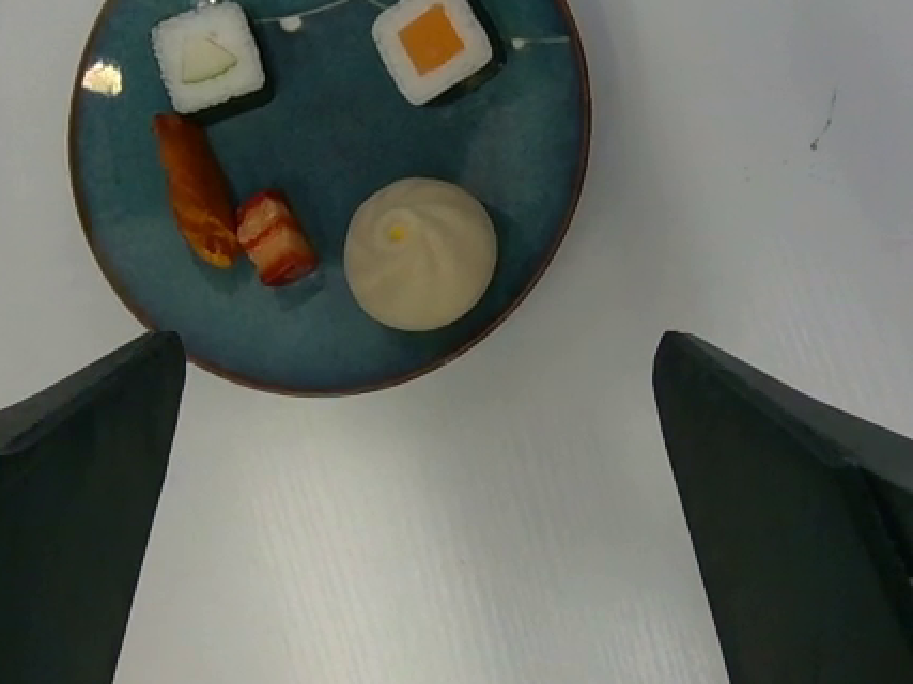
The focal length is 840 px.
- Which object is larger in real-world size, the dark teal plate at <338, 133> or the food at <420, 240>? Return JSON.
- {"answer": "dark teal plate"}
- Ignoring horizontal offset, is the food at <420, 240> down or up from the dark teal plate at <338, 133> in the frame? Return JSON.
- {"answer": "down"}
